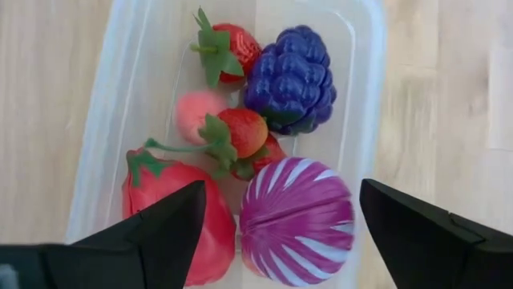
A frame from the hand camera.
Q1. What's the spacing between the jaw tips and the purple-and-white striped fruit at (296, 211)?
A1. Distance is 12 mm.

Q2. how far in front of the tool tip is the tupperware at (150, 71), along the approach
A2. Roughly 65 mm.

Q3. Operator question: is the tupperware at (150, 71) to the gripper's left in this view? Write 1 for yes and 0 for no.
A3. 1

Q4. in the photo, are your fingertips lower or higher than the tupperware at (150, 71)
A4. In the photo, the fingertips appear lower than the tupperware at (150, 71).

